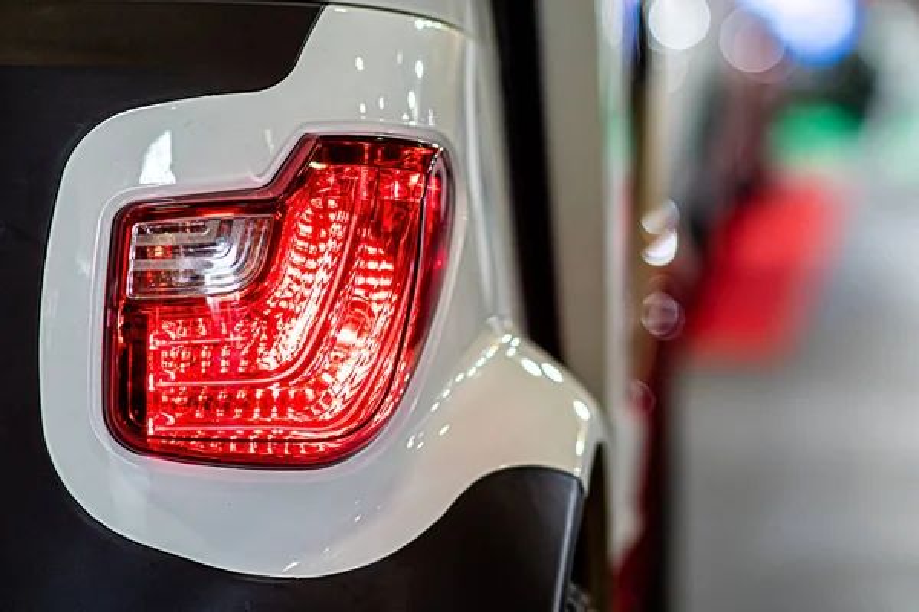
distance from camera to the taillight housing at column 276, row 308:
1.60 m.
estimated depth of point column 417, row 280:
1.65 m.
lens-to-point column 0, row 97 distance:
1.54 m.
range the taillight housing at column 276, row 308 to point column 441, row 459:
0.22 m.
point column 431, row 146 z distance from camera:
1.63 m.
direct distance point column 417, row 280–point column 431, row 146:
0.12 m.
camera range to point column 441, row 459:
1.68 m.
